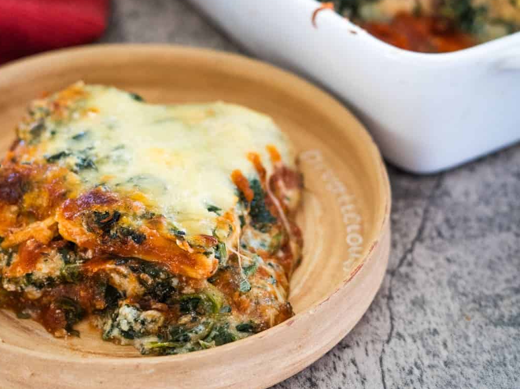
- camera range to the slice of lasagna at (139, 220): 18 in.
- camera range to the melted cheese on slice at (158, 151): 20 in.
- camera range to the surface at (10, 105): 23 in.
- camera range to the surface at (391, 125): 21 in.
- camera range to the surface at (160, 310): 18 in.
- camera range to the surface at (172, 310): 18 in.
